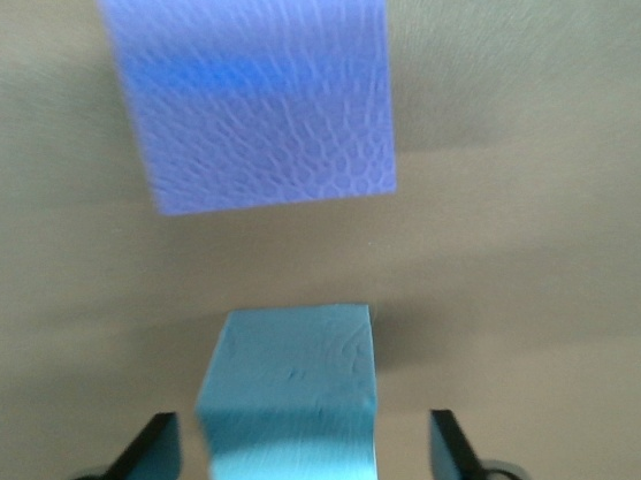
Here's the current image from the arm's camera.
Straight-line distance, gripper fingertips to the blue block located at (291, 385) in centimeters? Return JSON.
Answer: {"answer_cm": 2.7}
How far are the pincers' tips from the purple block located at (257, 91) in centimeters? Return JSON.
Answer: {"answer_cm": 11.7}
